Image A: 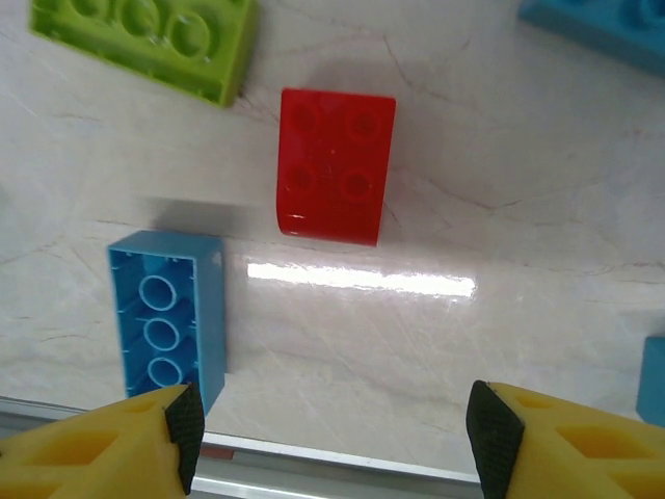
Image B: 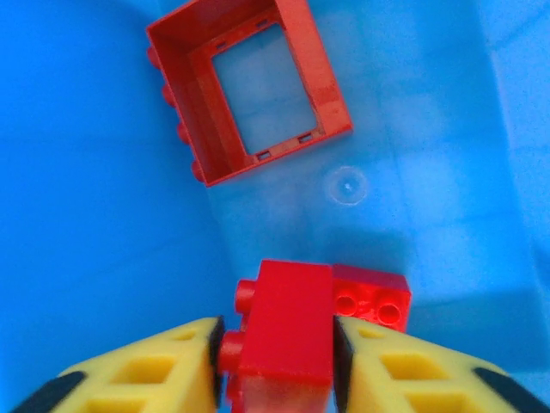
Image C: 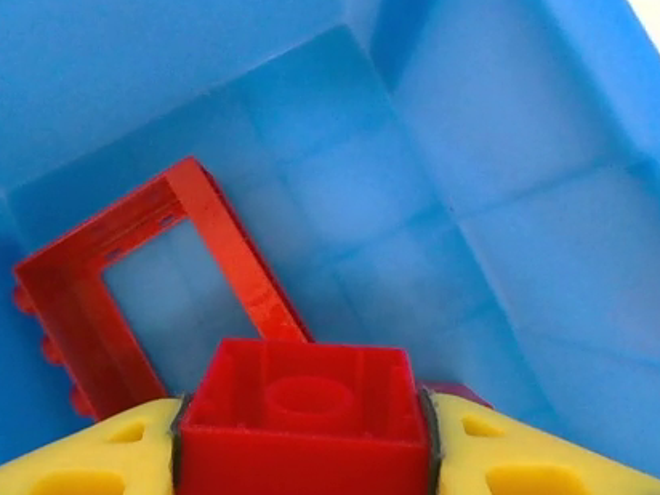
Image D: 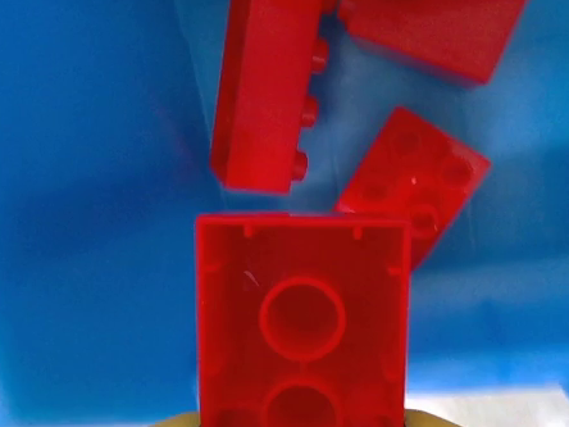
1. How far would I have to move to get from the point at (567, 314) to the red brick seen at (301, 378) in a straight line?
9.5 cm
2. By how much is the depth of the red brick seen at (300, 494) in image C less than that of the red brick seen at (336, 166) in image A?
3.9 cm
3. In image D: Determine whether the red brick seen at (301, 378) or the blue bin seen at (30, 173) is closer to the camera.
The red brick
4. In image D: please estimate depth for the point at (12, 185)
8.9 cm
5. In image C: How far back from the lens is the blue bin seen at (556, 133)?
11.3 cm
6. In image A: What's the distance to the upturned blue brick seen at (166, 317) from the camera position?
13.9 cm
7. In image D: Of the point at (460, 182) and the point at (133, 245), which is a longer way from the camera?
The point at (460, 182)
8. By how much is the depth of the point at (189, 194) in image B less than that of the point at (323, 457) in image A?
3.7 cm
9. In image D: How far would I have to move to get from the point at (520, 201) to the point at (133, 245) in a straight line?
11.9 cm
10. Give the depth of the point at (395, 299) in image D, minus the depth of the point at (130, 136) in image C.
-12.2 cm
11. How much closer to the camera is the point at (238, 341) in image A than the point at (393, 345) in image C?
3.3 cm
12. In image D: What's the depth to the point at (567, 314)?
13.1 cm
